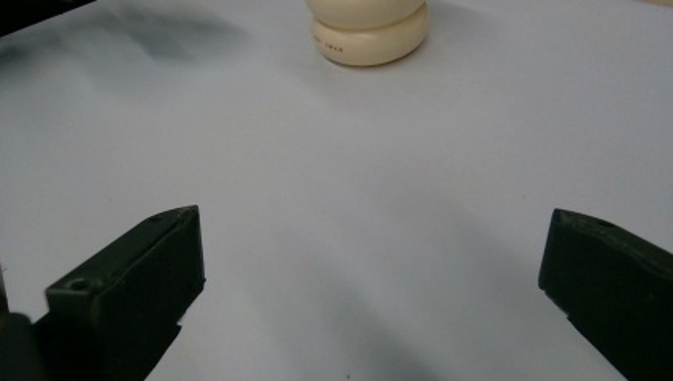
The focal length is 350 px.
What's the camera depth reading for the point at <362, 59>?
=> 0.279 m.
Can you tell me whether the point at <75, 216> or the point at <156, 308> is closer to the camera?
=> The point at <156, 308>.
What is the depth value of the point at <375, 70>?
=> 0.288 m.
